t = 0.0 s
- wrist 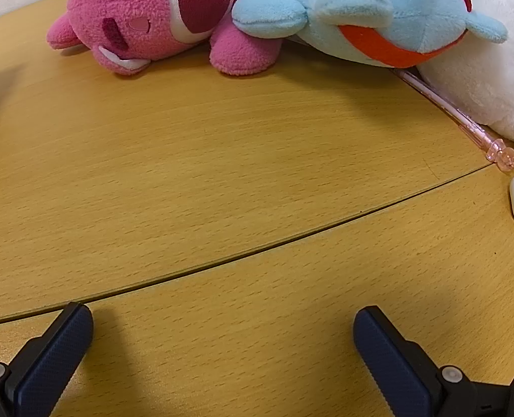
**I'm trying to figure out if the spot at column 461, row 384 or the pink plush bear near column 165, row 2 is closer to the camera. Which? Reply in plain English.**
The spot at column 461, row 384 is in front.

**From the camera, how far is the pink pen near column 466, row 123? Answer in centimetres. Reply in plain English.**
Somewhere near 21 cm.

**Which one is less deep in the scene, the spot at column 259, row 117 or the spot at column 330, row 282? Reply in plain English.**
That would be the spot at column 330, row 282.

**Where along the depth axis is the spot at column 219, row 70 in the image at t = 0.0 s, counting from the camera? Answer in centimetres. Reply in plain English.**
Its depth is about 22 cm.

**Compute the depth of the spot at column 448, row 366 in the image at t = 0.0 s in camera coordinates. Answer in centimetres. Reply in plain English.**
I'd say 7 cm.

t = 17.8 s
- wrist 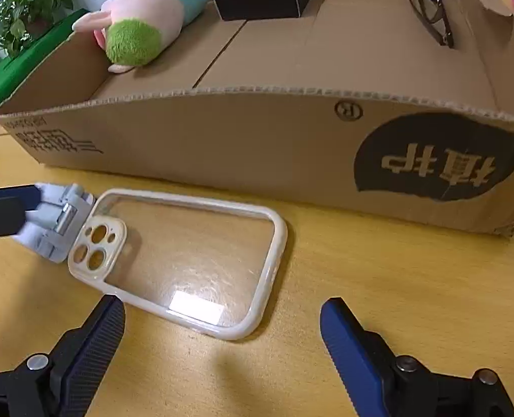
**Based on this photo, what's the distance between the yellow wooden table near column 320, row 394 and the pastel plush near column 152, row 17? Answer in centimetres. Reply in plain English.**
Best guess: 35 cm.

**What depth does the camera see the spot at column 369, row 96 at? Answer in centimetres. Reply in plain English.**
Estimated at 9 cm.

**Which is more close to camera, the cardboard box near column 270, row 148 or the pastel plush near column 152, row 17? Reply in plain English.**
The closer one is the cardboard box.

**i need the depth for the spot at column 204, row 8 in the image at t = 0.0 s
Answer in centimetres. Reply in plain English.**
Somewhere near 19 cm.

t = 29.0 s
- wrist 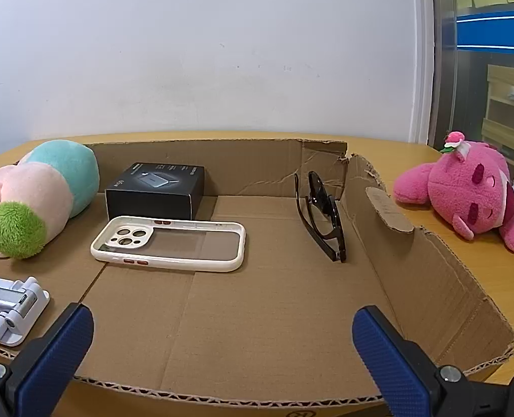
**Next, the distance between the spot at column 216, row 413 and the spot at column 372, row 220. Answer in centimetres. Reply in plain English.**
Roughly 25 cm in a straight line.

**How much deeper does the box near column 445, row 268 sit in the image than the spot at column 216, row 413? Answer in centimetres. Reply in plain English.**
Around 8 cm deeper.

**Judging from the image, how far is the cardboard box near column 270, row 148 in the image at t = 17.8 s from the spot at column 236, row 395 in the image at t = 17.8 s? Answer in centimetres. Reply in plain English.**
About 12 cm, straight-line.

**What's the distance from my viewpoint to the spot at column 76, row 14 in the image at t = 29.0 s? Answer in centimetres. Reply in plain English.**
Depth: 71 cm.

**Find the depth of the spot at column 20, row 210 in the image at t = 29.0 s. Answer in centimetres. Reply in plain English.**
Roughly 22 cm.

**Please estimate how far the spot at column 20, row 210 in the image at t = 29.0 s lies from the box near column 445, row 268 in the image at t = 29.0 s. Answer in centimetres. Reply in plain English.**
My estimate is 34 cm.

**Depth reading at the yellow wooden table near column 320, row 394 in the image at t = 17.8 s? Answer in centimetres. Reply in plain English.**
12 cm.

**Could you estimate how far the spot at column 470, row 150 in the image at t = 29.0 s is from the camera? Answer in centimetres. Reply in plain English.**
34 cm or so.

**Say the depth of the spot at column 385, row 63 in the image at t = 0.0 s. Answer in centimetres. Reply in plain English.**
The camera is 16 cm from the spot at column 385, row 63 in the image at t = 0.0 s.

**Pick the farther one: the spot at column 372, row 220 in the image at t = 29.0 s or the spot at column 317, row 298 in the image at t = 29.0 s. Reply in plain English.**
The spot at column 372, row 220 in the image at t = 29.0 s is deeper.

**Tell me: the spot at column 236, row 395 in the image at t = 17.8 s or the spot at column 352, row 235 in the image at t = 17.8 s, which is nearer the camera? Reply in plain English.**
the spot at column 236, row 395 in the image at t = 17.8 s

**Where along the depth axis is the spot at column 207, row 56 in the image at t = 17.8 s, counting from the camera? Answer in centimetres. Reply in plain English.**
29 cm or so.

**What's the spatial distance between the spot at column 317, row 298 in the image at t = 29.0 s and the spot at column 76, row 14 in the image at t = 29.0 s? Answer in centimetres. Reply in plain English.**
About 103 cm.

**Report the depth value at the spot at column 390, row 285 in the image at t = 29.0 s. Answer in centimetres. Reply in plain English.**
It's 24 cm away.

